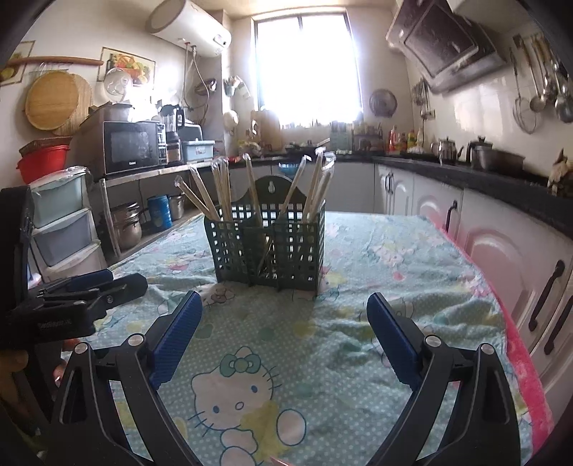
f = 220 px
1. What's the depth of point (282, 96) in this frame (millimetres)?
2075 mm
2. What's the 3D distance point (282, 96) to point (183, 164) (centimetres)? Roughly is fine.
147 cm
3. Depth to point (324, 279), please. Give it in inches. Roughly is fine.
14 in
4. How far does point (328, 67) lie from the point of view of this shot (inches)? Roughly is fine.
73 in
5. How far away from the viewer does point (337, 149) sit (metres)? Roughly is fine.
2.03 m
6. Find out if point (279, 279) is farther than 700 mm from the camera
No
